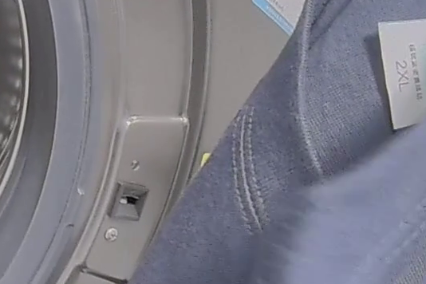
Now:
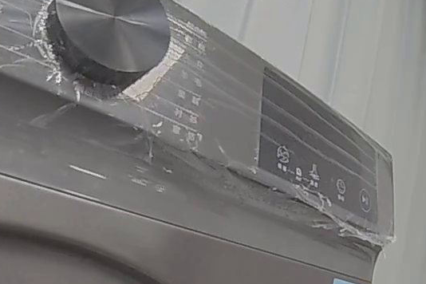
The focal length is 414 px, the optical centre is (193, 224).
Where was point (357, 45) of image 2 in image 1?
out of view
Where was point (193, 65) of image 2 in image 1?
out of view
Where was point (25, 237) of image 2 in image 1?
out of view
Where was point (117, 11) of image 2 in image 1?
out of view
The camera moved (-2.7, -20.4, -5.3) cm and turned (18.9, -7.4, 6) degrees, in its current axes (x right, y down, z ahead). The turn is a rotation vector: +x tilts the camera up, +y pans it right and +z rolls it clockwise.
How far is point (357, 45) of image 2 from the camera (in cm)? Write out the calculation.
Same point in image 1: out of view, so can't triangulate
Estimated depth ≈ 125.6 cm
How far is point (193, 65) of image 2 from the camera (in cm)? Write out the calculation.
Same point in image 1: out of view, so can't triangulate
Estimated depth ≈ 21.6 cm
